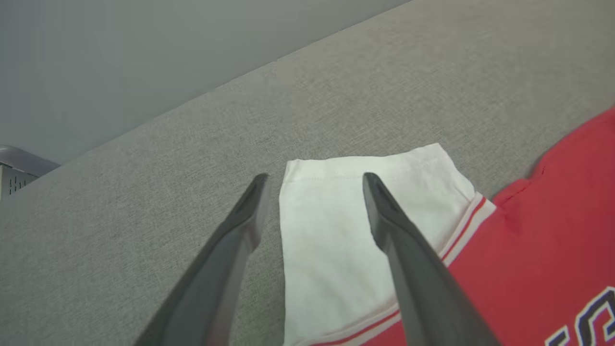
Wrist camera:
1. Of the spot at x=229, y=93 and the spot at x=333, y=182, which sits deeper in the scene?
Probably the spot at x=229, y=93.
2. distance the spot at x=332, y=162 and the spot at x=338, y=18
I get 405 millimeters.
3. Guess how far the spot at x=233, y=199 is from the lens.
Its depth is about 186 millimeters.
4. Looking at this photo, what's the depth of the spot at x=332, y=162?
Close to 188 millimeters.
5. If you measured from the camera, would the spot at x=491, y=263 or the spot at x=454, y=154 be closer?
It looks like the spot at x=491, y=263 is nearer.
6. For the log: distance between the spot at x=233, y=199 and the spot at x=229, y=93?
That's roughly 123 millimeters.
7. What depth would a depth sensor at the camera report for the spot at x=338, y=18?
The camera is 465 millimeters from the spot at x=338, y=18.
